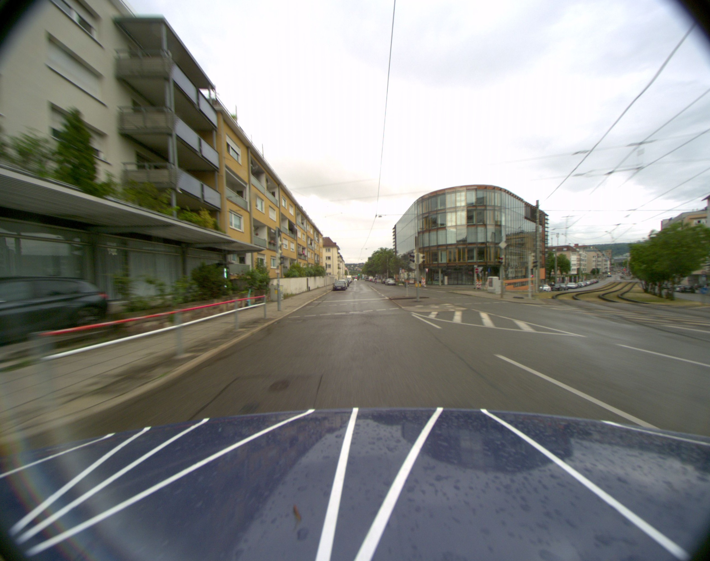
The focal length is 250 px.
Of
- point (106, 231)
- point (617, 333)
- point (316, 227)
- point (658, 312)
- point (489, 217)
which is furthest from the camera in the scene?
point (316, 227)

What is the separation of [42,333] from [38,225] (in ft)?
13.2

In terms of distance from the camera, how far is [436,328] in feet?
26.2

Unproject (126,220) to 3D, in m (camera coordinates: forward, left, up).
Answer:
(7.26, 6.71, 1.82)

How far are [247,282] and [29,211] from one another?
38.4ft

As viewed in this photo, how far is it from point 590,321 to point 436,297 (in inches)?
418

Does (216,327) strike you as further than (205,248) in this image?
No

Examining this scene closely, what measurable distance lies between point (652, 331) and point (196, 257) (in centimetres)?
1971

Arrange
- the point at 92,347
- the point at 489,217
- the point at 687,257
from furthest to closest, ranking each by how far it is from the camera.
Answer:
the point at 489,217 → the point at 687,257 → the point at 92,347

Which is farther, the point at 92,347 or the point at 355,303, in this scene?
the point at 355,303

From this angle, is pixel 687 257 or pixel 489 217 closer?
pixel 687 257

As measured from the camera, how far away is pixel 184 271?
1301 cm

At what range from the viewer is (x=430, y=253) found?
5572 cm

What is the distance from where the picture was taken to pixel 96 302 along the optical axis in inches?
255

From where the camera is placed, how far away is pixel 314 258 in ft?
188

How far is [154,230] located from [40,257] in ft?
9.57

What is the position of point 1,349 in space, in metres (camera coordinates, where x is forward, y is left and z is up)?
(4.76, 6.77, -1.27)

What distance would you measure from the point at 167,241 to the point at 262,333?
743 cm

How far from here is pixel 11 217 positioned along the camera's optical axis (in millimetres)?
6597

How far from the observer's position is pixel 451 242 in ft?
141

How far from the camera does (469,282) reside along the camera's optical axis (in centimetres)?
4422

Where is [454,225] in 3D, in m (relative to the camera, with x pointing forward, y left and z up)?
(43.05, -16.86, 10.03)

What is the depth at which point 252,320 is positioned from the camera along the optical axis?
1051 centimetres
